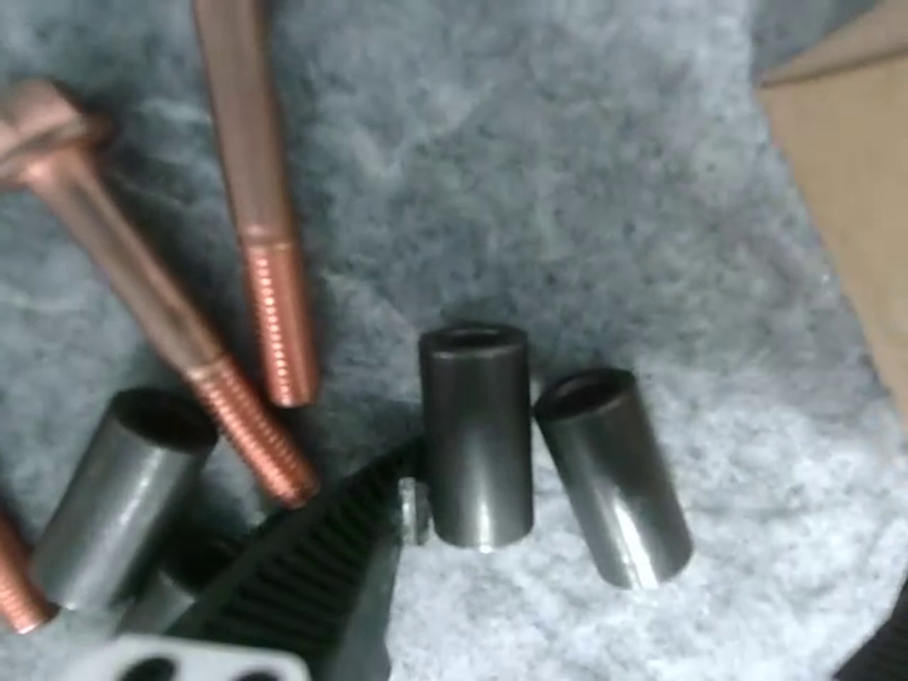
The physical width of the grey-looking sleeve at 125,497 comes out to 1.6 cm.
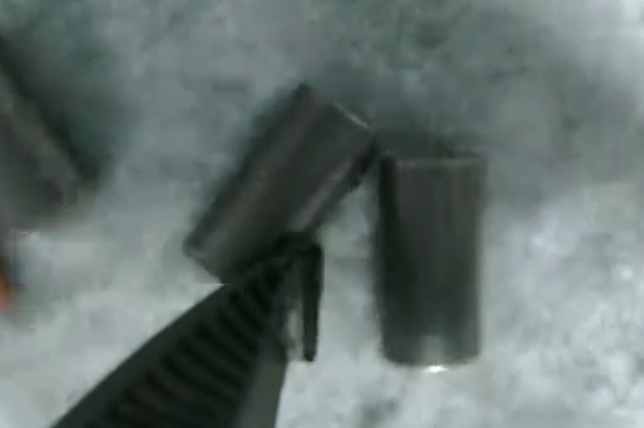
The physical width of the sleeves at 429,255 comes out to 1.8 cm.
